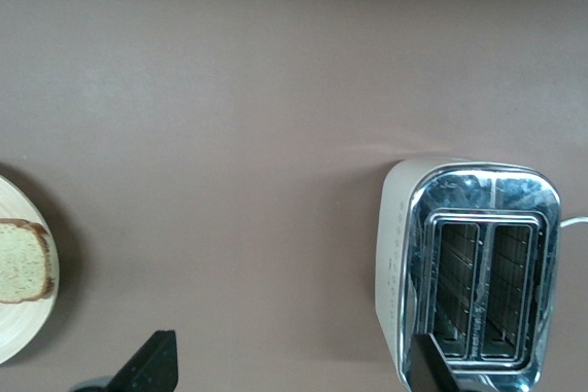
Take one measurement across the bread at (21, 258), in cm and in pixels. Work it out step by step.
Real size ≈ 11.0 cm
Opposite edges: (21, 219), (21, 301)
Size in the image = 301 - 219 = 82 px
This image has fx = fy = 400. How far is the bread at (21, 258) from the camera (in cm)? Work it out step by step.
Depth = focal length · real size / size in the image = 400 · 11.0 / 82 = 53.7 cm
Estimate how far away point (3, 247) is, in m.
0.50
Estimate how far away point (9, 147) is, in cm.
53.4
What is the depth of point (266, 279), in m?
0.57
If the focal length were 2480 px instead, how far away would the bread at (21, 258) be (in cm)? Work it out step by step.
Depth = focal length · real size / size in the image = 2480 · 11.0 / 82 = 332.7 cm
